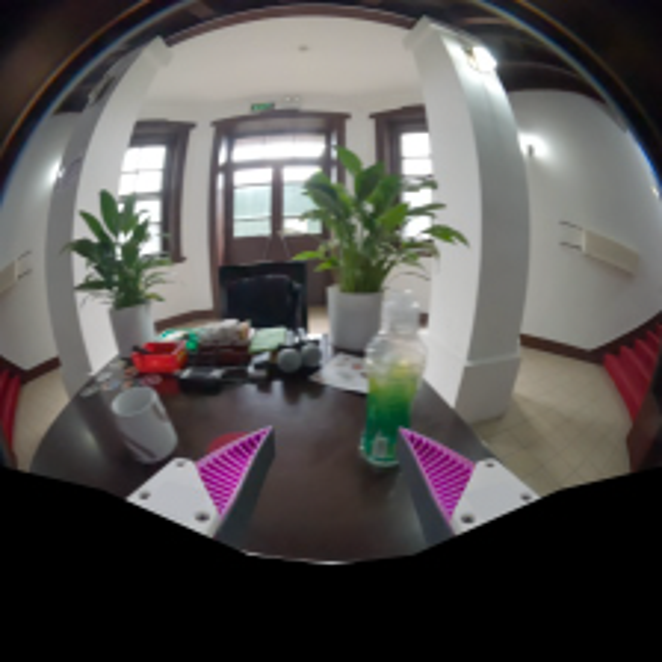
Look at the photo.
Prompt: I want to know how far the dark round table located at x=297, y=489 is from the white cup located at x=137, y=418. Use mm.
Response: 239 mm.

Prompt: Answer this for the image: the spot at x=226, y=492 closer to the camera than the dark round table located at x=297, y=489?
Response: Yes.

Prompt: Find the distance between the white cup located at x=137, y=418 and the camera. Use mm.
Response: 262 mm.

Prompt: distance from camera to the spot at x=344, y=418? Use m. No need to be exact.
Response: 0.43 m.

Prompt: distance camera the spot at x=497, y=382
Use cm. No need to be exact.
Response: 122 cm.

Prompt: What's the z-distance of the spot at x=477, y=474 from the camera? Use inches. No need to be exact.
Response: 3 in.

